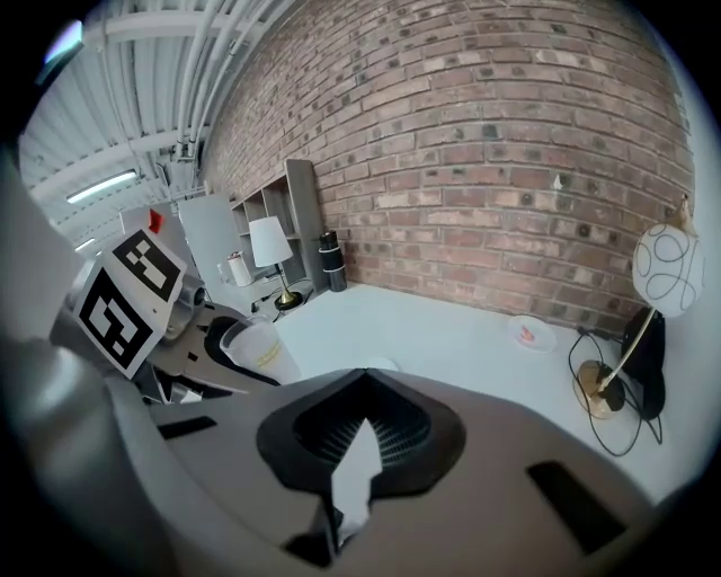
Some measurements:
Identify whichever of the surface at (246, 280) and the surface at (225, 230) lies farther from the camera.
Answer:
the surface at (225, 230)
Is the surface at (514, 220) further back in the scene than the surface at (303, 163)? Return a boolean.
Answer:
false
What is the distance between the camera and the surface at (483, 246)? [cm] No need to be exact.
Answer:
42cm
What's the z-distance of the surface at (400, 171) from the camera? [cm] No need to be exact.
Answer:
47cm
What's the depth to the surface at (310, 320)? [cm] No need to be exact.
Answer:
57cm
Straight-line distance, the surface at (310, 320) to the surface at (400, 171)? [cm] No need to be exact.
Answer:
57cm
